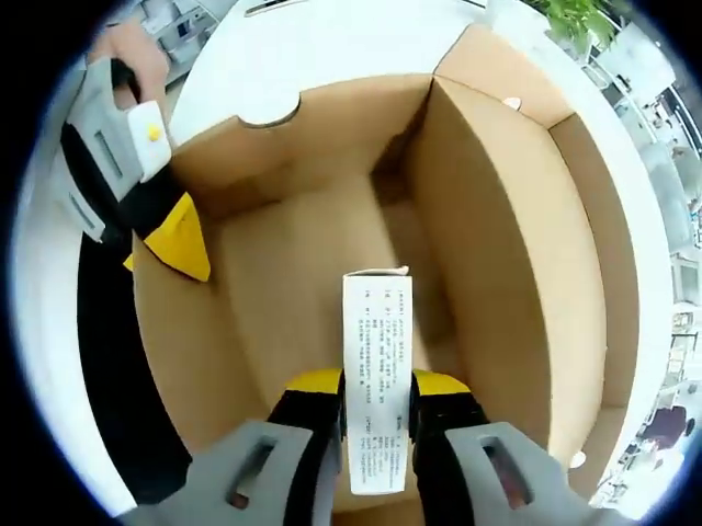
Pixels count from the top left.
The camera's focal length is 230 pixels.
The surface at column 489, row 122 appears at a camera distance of 0.081 m.
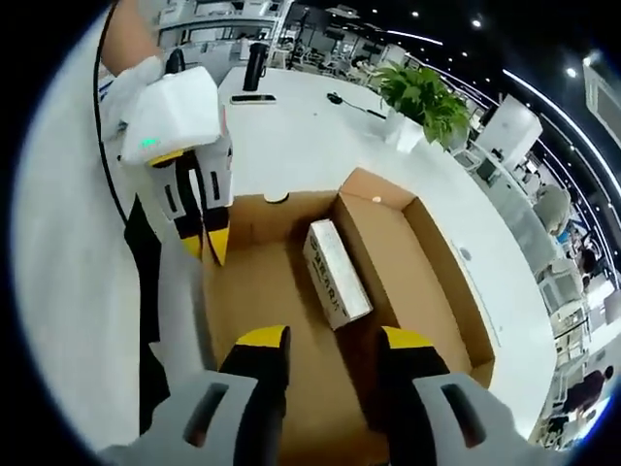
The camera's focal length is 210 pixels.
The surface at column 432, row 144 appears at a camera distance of 0.916 m.
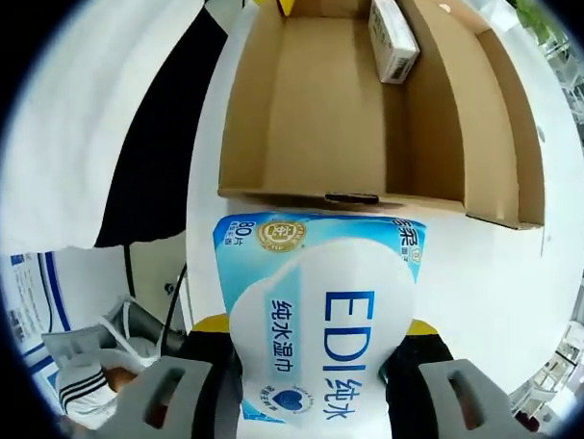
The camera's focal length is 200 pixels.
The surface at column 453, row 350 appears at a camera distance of 0.172 m.
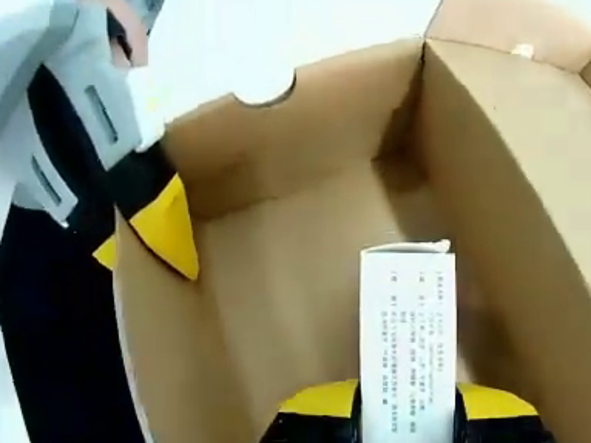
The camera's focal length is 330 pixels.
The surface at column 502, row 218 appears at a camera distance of 0.116 m.
